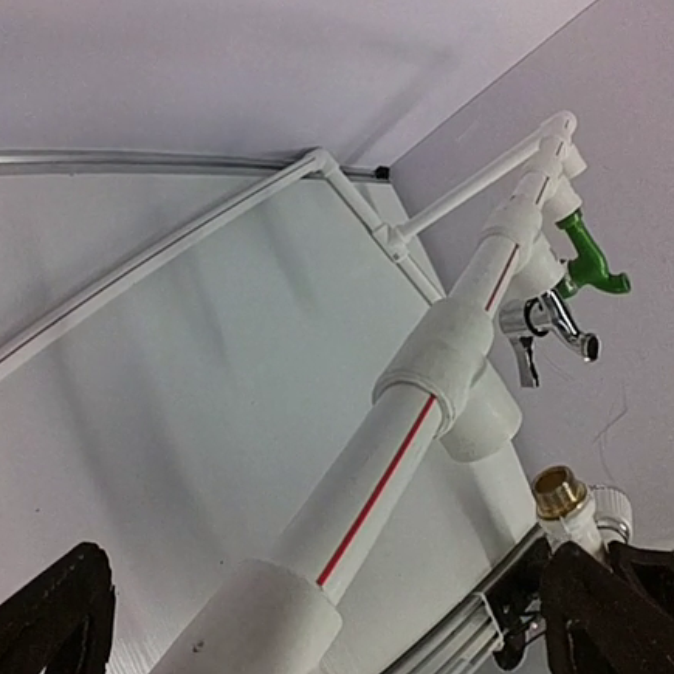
Placing a thin print of this photo face up on a lightbox and looking down, which side would the green faucet appear on: left or right?
Right

To grab the green faucet, should the gripper move toward the left or right side of the image?
Right

